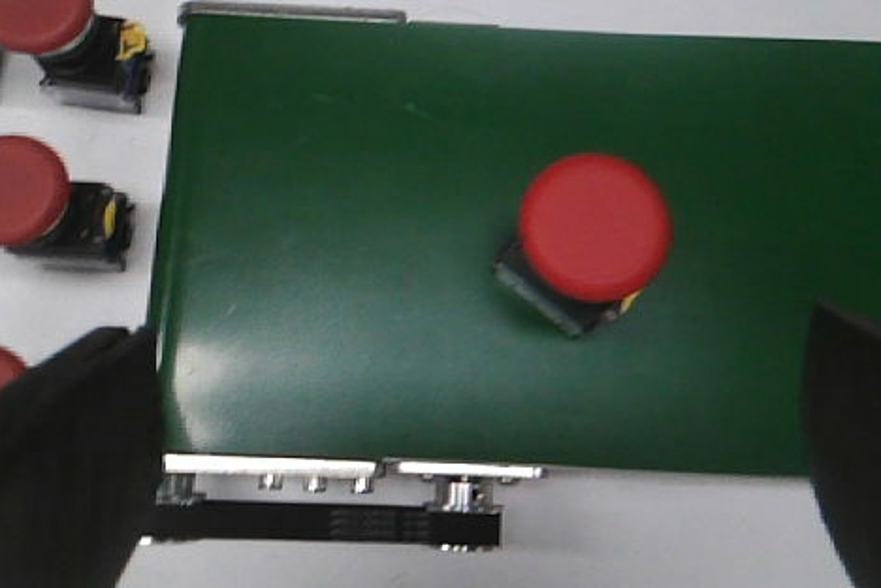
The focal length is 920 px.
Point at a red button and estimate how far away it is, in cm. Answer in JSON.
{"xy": [593, 212], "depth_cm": 24.1}
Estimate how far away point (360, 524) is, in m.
0.293
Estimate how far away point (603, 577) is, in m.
0.340
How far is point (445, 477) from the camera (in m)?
0.308
